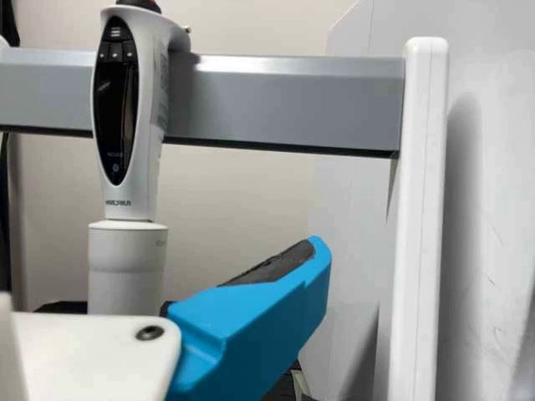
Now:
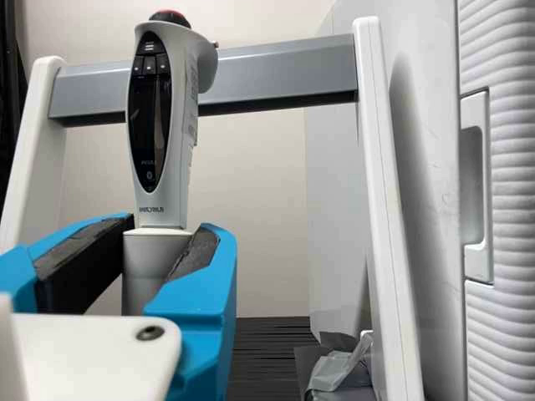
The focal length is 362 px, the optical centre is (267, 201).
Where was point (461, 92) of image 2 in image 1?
out of view
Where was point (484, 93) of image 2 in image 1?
out of view
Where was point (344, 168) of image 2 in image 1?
[359, 203]
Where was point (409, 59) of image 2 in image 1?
[479, 107]
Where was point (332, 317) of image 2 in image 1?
[318, 356]
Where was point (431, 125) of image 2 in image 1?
[498, 221]
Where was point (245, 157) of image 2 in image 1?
hidden
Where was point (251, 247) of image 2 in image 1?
[243, 228]
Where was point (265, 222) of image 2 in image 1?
[261, 204]
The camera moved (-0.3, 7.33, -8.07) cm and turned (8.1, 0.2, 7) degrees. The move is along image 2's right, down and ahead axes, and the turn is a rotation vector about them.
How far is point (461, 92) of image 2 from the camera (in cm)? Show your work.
In image 1: out of view, so can't triangulate
Estimated depth ≈ 22.5 cm
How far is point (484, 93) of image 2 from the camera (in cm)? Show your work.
In image 1: out of view, so can't triangulate
Estimated depth ≈ 20.8 cm
